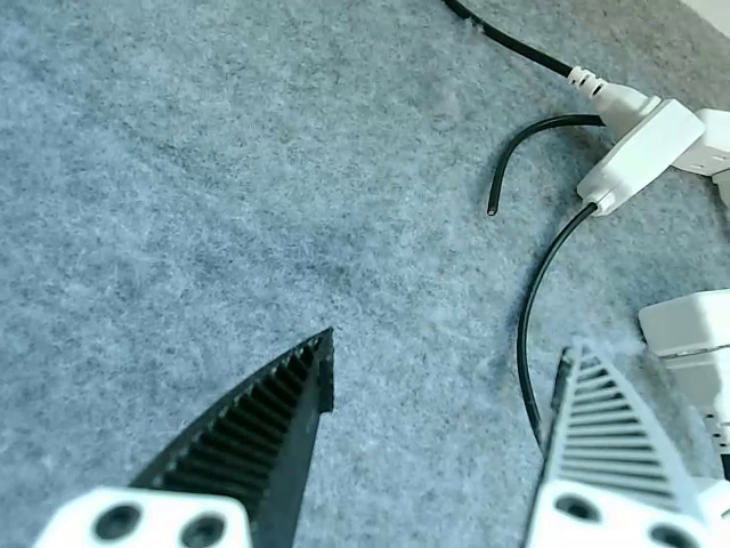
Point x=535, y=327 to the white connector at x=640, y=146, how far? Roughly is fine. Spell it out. Three inches
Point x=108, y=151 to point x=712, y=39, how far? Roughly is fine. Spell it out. Fourteen inches
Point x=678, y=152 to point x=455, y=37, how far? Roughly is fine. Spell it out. Four inches
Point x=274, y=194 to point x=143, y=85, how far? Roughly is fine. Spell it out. Two inches
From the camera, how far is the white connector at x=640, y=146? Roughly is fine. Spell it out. Eight inches
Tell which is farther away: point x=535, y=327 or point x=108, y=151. Point x=535, y=327
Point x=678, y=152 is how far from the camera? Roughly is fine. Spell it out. Eight inches
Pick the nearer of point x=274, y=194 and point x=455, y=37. Point x=274, y=194
